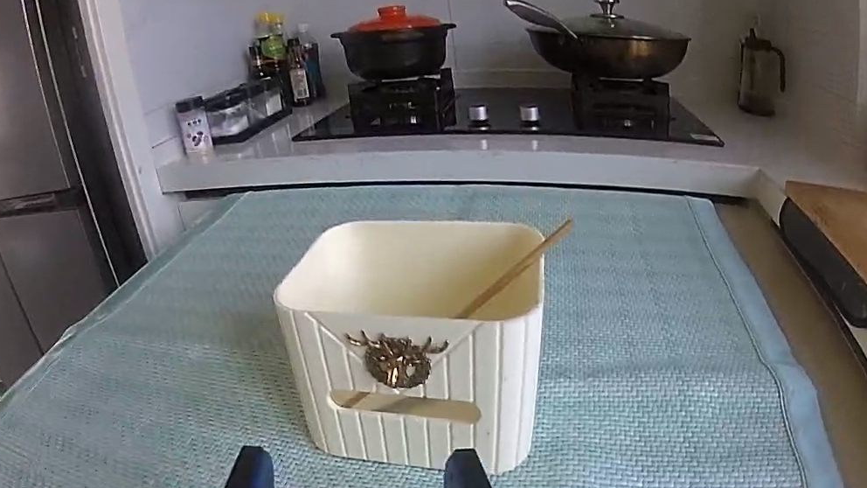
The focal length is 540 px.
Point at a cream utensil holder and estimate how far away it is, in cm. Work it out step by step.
Position in the image: (400, 381)
Endpoints: (285, 339), (539, 350)
Apparent size = √((539 - 285)² + (350 - 339)²) = 254 px
True size ≈ 15.0 cm
Depth = focal length × true size / apparent size = 540 × 15.0 / 254 = 31.9 cm
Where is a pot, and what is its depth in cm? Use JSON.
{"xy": [396, 45], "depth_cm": 91.7}
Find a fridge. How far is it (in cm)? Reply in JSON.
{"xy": [3, 132], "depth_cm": 95.4}
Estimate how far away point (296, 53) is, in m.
1.197
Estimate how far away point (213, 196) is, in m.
0.951
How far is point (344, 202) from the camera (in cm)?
78.4
